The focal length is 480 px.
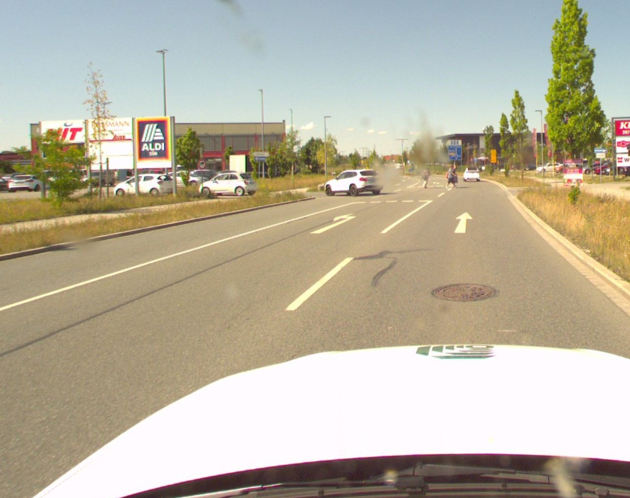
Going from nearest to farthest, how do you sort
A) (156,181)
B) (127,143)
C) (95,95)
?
(95,95), (127,143), (156,181)

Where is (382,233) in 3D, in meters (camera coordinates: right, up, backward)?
(1.60, 0.33, -11.15)

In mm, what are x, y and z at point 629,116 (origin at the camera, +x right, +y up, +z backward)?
(20962, 8407, -27206)

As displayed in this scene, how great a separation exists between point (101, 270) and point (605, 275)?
25.8 feet

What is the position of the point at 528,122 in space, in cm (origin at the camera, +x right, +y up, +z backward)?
(1558, 894, -3195)

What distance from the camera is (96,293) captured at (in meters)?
7.33

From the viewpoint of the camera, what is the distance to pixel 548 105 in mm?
13368

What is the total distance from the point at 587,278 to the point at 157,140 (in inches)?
1050

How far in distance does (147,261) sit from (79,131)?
23844 millimetres

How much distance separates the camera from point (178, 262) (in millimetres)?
9259

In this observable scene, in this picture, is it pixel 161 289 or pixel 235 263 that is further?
pixel 235 263

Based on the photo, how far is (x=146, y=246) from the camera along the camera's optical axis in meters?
12.0

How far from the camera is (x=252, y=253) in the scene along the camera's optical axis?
31.1 feet

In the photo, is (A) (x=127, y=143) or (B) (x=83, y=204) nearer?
(B) (x=83, y=204)

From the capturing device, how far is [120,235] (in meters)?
14.7

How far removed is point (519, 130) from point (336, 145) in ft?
155

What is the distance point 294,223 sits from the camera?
48.1 ft

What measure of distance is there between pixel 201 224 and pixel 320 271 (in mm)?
10212

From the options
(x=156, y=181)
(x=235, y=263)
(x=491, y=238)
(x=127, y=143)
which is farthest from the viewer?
(x=156, y=181)

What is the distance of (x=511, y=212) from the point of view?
14351 mm

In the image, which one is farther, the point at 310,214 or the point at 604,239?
the point at 310,214

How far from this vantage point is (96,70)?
24.2 metres

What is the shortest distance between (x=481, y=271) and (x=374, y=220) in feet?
24.5
